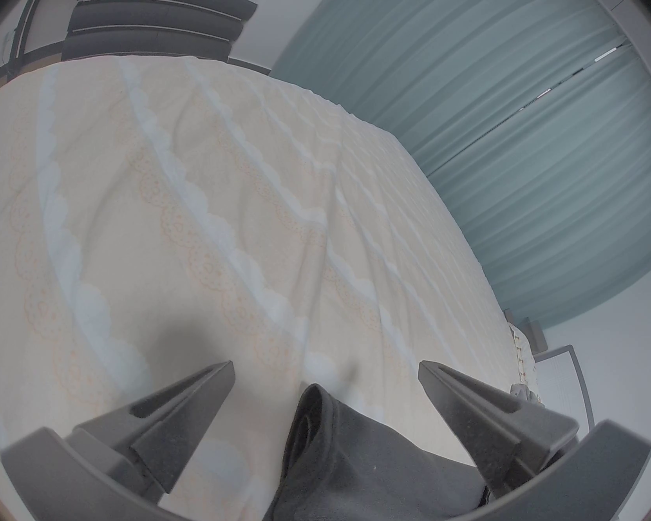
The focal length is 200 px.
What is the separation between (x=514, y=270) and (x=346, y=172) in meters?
1.693

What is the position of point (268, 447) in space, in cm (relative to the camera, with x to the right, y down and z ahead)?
(-2.8, 8.9, 7.3)

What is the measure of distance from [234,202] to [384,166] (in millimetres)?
425

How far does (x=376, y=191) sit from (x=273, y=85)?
24.6 cm

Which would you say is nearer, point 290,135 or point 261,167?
point 261,167

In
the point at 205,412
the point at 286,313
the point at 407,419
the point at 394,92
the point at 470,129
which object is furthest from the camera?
the point at 394,92

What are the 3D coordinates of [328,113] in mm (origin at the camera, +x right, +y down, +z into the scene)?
(7, -319, 384)

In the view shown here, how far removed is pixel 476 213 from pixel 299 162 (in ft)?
4.827

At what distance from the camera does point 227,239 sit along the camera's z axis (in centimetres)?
11.4

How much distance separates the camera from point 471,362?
0.287 m

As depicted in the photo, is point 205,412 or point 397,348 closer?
point 205,412

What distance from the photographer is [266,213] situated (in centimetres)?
14.5

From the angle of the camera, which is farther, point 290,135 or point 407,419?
point 290,135

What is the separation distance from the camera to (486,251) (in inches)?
49.21

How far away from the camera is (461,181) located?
1.166 metres

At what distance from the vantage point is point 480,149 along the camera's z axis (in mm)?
1030

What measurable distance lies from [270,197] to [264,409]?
144mm

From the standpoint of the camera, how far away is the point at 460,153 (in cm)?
110.8

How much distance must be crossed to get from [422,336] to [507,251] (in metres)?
1.561

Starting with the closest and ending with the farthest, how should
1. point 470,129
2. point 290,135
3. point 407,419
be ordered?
point 407,419 < point 290,135 < point 470,129

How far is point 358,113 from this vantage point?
1.373 metres

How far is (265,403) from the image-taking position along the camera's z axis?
0.275 feet

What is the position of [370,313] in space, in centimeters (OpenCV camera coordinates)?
(3.8, 4.4, 16.5)
